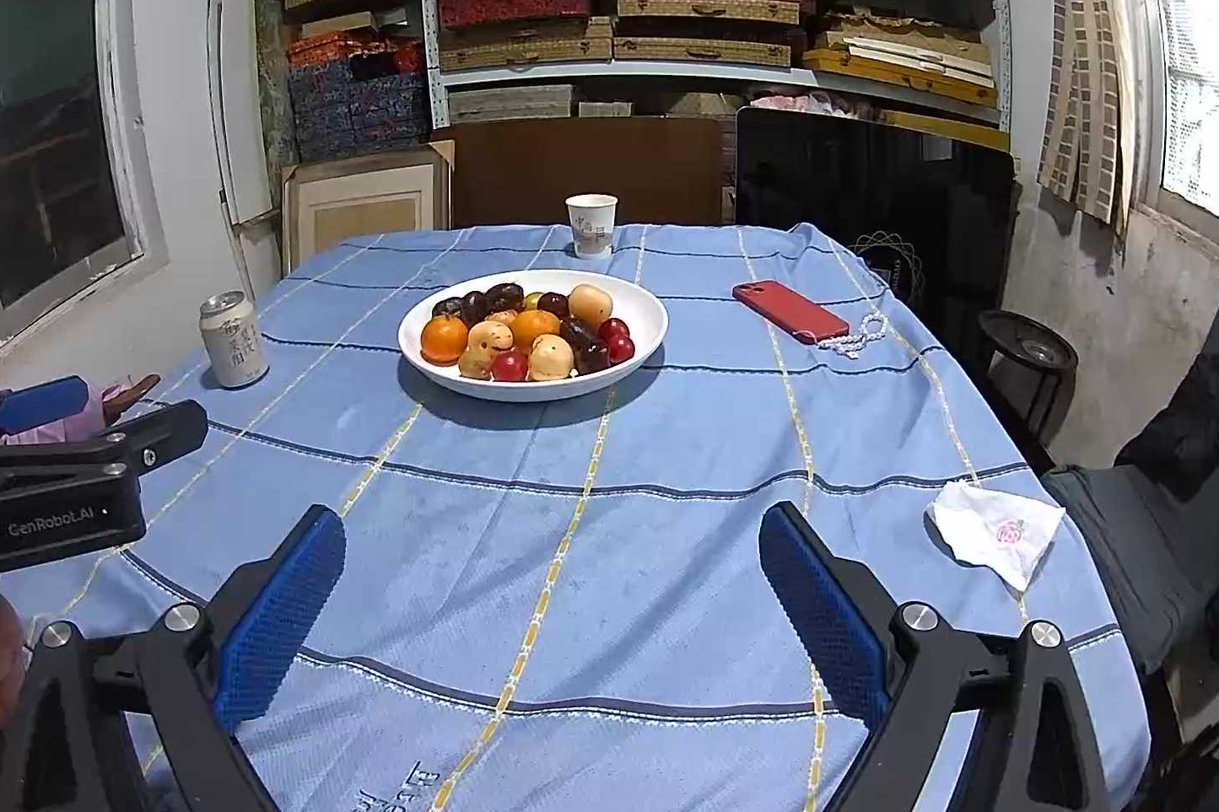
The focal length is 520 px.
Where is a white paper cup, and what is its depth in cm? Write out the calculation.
Pixel: (590, 212)
Edges: (591, 194), (591, 257)
Size in pixels = 257 - 194 = 63 px
Actual size ≈ 9.1 cm
Distance = focal length * actual size / size in pixels = 520 * 9.1 / 63 = 75.1 cm
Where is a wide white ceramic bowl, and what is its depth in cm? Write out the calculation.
Pixel: (637, 307)
Edges: (399, 344), (666, 327)
Size in pixels = sqrt((666 - 399)^2 + (344 - 327)^2) = 268 px
Actual size ≈ 24.9 cm
Distance = focal length * actual size / size in pixels = 520 * 24.9 / 268 = 48.3 cm
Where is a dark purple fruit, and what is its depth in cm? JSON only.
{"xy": [590, 356], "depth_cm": 43.7}
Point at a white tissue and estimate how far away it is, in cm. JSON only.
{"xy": [970, 527], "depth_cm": 24.4}
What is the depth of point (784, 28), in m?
1.189
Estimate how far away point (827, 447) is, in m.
0.344
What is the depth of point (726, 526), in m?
0.299
